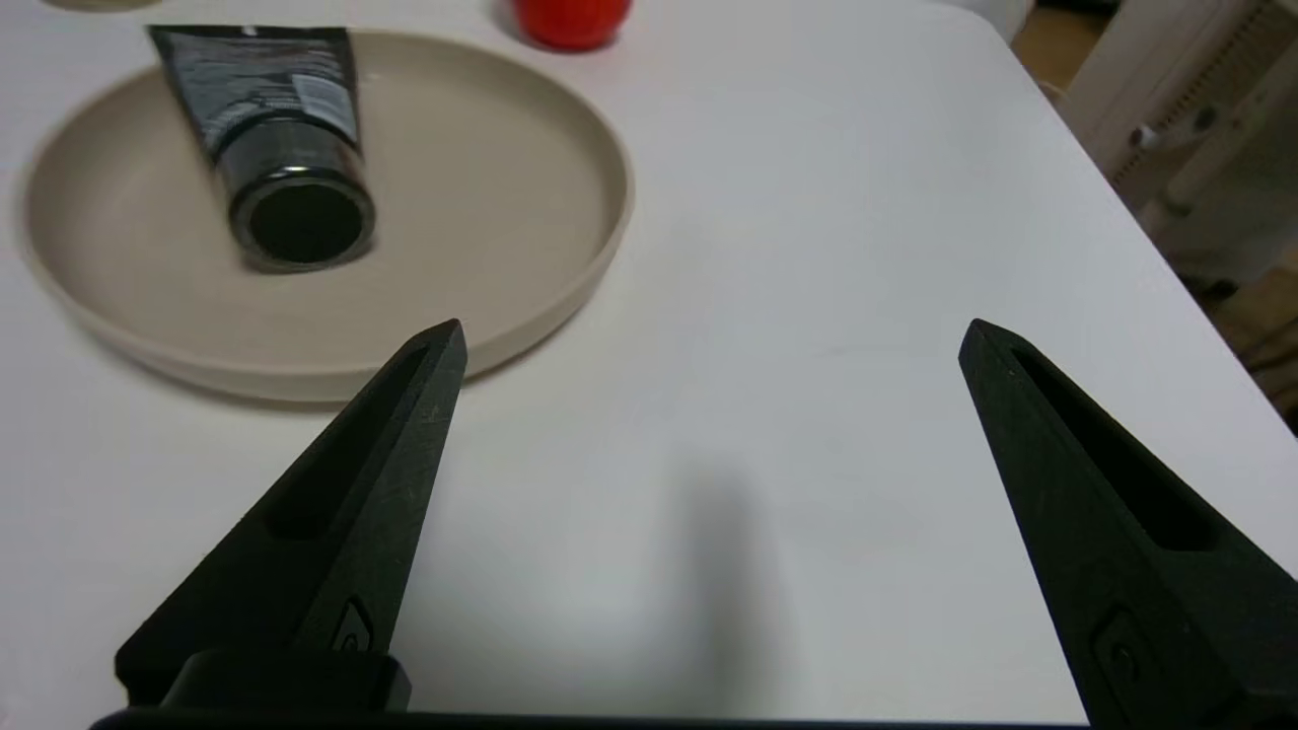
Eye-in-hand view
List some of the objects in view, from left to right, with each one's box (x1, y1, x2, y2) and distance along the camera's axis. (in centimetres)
1. beige plate: [24, 32, 633, 400]; 29.5 cm
2. black squeeze tube: [149, 26, 375, 273]; 22.0 cm

